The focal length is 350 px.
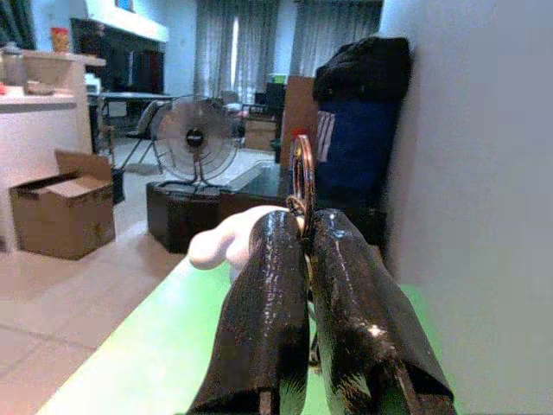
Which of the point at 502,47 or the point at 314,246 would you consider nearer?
the point at 314,246

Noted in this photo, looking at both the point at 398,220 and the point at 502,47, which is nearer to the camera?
the point at 502,47

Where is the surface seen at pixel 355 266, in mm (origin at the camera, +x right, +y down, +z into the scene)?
(16, 13, 70)

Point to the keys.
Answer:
(301, 186)

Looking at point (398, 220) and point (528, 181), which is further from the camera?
point (398, 220)

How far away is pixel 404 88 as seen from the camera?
1083 mm

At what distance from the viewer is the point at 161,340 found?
0.467 meters

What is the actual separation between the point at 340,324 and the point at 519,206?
1.204ft

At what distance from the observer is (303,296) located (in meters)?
0.066

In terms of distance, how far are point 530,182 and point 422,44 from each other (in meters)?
0.711

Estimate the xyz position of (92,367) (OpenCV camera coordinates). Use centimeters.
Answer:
(-21.9, 19.5, 41.8)

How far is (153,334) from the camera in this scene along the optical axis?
1.559 ft

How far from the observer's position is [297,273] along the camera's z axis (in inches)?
2.75

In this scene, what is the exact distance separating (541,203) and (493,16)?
32.2 cm

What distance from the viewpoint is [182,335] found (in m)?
0.477

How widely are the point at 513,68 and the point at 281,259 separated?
1.508 ft

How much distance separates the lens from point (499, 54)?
0.449 metres

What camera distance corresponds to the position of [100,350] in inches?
17.32
